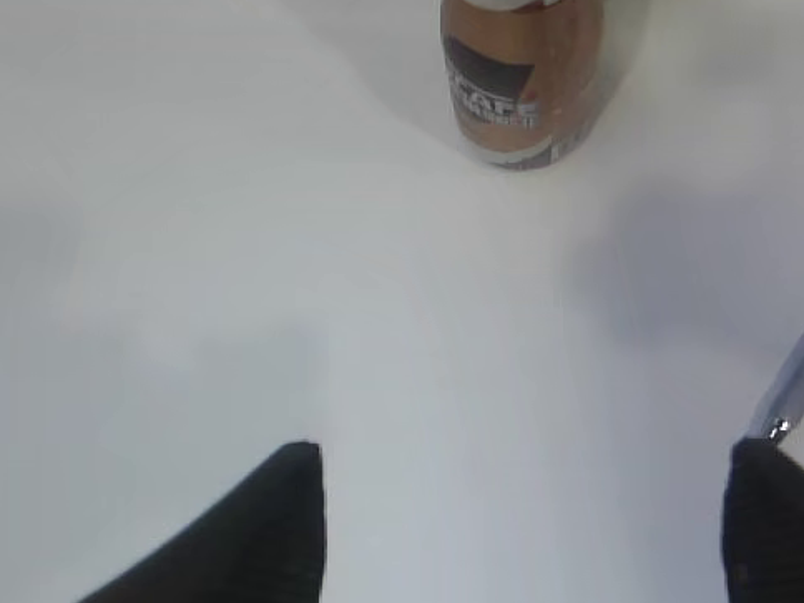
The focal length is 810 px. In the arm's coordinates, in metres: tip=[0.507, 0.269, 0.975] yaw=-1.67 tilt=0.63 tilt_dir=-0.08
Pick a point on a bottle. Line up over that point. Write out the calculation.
Bottle: at (520, 2)
Where the gripper would land: (519, 502)
Error right in the image: about -0.001 m
Error up in the image: about 0.145 m
Image right, in the arm's axes = (cos(yaw), sin(yaw)) = (cos(-1.67), sin(-1.67)) = (-0.099, -0.995)
Image up, in the arm's axes = (-sin(yaw), cos(yaw)) = (0.995, -0.099)
Move = error right * image right + error up * image up = -0.001 * (-0.099, -0.995) + 0.145 * (0.995, -0.099) = (0.144, -0.013) m
Goal = tip + move = (0.507, 0.269) + (0.144, -0.013) = (0.651, 0.256) m
Length of the move = sqrt(0.144^2 + (-0.013)^2) = 0.145 m
Already lined up (within 0.02 m)? 0.145 >= 0.02, so no
